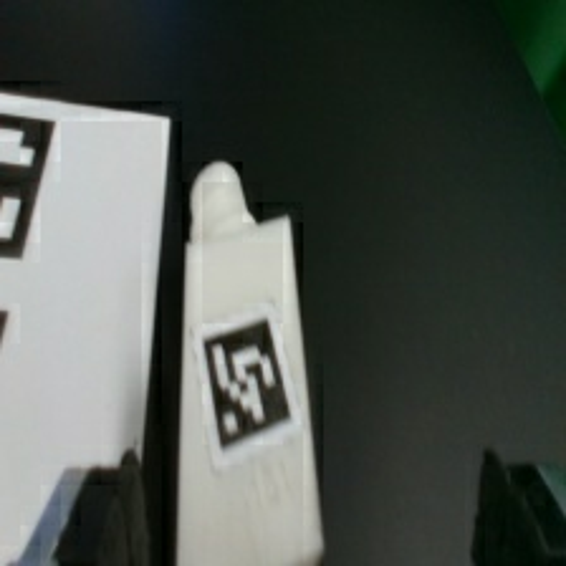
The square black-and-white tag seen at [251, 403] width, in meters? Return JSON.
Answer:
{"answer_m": 0.023}
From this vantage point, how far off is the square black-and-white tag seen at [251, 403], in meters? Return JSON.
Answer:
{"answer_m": 0.108}
